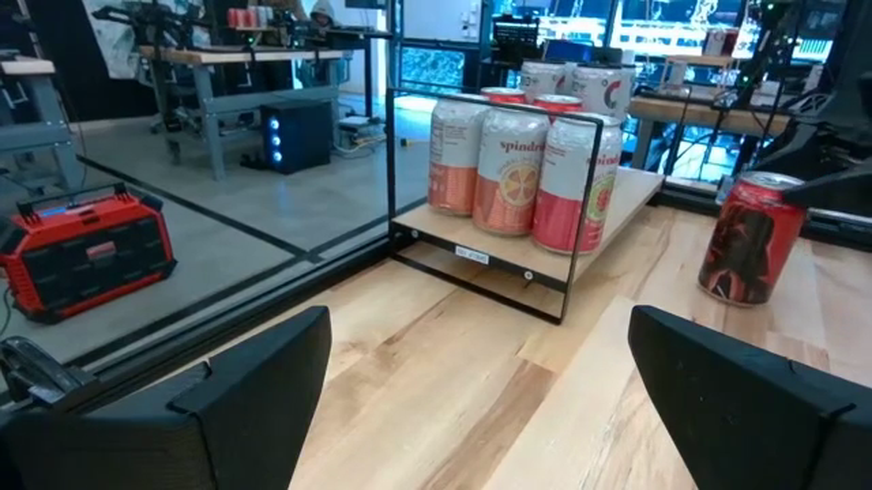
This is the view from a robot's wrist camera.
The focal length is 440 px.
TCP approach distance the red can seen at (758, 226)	281 mm.
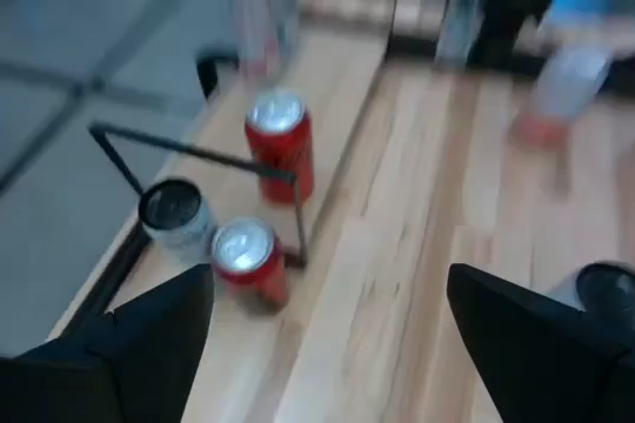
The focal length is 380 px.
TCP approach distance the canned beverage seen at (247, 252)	202 mm.
